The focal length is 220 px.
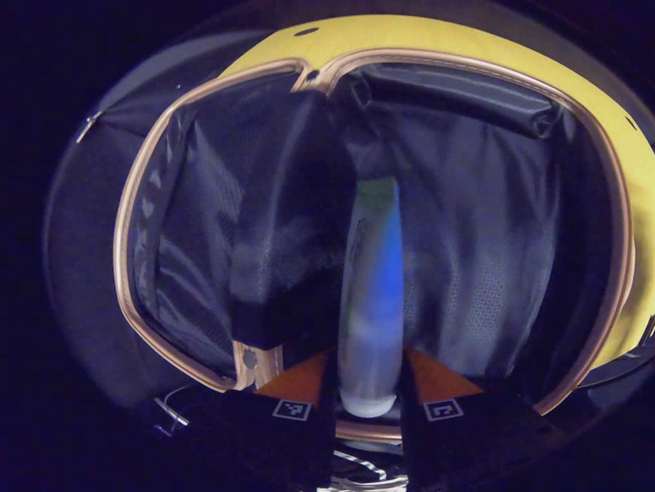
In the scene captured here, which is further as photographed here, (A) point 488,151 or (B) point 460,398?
(A) point 488,151

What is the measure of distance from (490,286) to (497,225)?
64 millimetres

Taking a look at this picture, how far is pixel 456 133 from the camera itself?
159 mm

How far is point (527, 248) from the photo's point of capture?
0.141 m

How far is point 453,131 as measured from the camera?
16.0cm

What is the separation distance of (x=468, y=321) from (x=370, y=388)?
0.124 metres

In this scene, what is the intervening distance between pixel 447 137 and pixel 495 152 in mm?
55

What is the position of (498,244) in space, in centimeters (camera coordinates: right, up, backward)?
(15.0, 0.2, -15.0)

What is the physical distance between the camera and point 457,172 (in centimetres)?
15.9

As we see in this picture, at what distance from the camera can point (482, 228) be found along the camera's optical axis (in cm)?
15.4

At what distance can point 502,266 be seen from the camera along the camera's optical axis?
0.148m

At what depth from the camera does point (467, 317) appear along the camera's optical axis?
153 mm

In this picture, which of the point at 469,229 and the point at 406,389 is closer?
the point at 406,389

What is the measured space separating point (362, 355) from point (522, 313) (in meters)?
0.180

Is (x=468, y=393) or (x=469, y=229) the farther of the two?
(x=469, y=229)

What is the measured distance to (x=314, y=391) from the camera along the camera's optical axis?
0.082 metres

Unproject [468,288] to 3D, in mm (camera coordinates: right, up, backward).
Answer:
(119, -42, -154)

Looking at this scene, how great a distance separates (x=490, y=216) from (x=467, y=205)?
0.026 m

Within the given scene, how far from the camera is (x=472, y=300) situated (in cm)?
15.3

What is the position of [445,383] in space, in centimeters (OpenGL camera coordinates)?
(5.2, -7.5, -7.3)

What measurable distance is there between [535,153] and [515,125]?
43 millimetres
